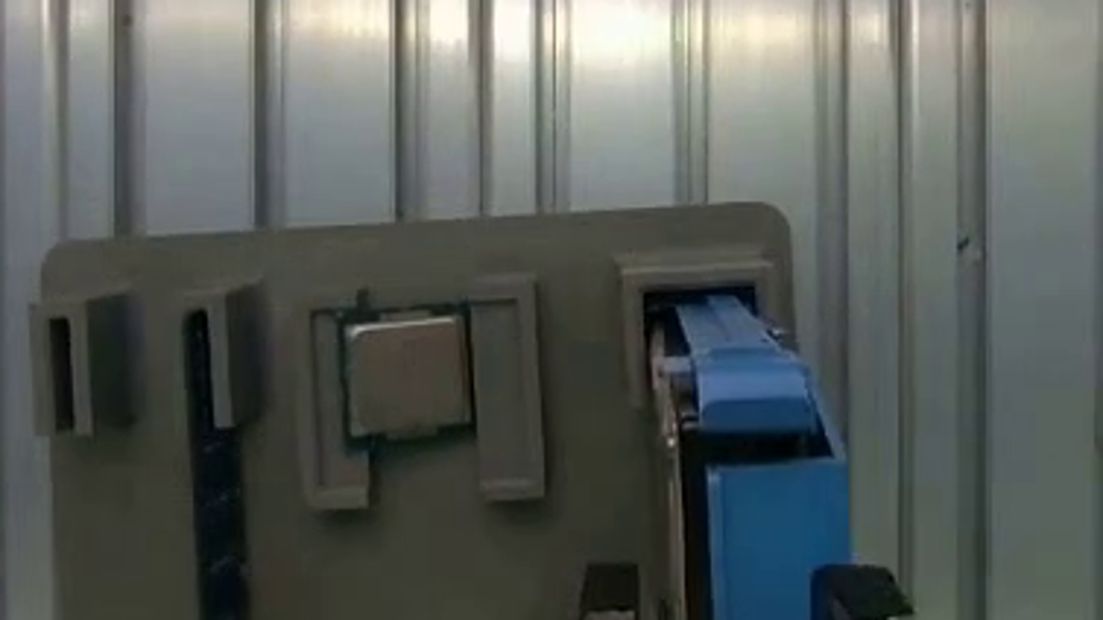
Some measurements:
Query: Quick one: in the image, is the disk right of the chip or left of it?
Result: right
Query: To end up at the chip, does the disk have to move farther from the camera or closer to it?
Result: farther
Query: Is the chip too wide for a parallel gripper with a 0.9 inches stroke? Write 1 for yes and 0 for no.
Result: 1
